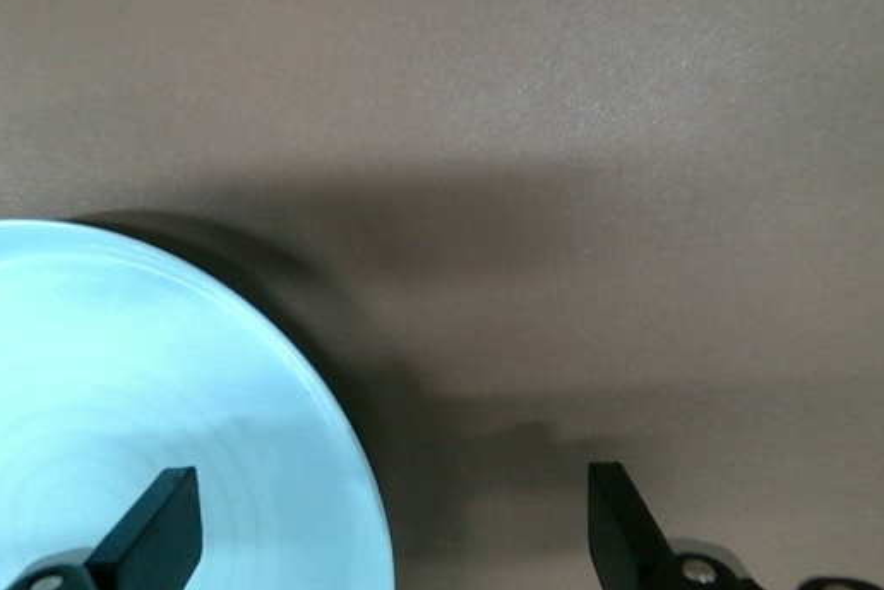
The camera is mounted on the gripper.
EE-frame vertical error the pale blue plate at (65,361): 2 cm up.
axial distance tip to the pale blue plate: 2 cm.
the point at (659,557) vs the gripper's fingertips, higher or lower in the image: Lower.
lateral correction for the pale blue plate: Left.
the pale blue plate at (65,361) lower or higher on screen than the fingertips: Higher.
